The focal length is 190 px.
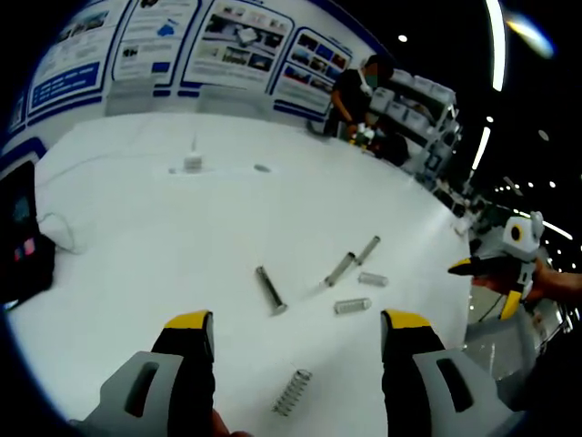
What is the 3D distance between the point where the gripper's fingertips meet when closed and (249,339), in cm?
8.1

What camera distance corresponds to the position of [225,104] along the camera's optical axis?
769 millimetres

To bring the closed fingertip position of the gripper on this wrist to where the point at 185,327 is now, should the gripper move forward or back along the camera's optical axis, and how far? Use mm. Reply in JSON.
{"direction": "back", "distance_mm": 40}

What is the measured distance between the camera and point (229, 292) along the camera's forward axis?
0.617 feet

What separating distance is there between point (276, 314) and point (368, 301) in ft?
0.420

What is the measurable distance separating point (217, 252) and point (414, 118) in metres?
2.671

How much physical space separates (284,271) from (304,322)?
2.79 inches

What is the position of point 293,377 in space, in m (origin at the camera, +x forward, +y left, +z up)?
(0.137, 0.001, -0.144)

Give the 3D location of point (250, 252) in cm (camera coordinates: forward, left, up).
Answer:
(24.1, 5.6, -3.8)

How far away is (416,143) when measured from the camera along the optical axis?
6.574 ft

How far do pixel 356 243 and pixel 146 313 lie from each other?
0.339 meters

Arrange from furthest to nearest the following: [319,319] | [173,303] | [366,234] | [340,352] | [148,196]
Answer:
[366,234], [148,196], [319,319], [340,352], [173,303]

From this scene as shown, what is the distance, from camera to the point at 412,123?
188.5 cm

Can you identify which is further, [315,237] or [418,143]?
[418,143]

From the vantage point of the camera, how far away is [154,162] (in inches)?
12.19

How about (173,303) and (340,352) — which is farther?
(340,352)

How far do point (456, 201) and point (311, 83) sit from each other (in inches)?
196.32

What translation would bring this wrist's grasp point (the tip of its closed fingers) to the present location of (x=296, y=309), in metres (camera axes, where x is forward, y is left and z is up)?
(0.086, 0.001, -0.038)

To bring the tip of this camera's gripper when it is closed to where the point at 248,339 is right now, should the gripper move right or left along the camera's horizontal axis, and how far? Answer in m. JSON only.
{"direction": "left", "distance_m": 0.047}

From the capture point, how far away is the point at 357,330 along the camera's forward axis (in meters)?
0.202

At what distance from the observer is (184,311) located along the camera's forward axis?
15.0 cm

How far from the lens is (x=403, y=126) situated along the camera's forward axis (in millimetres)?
1919

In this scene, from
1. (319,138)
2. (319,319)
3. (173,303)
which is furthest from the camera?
(319,138)

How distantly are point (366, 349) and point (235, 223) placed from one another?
0.245 m

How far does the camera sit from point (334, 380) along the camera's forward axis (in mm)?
144

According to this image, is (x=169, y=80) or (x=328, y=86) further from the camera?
(x=328, y=86)

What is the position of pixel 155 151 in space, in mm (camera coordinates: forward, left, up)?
(342, 321, 166)
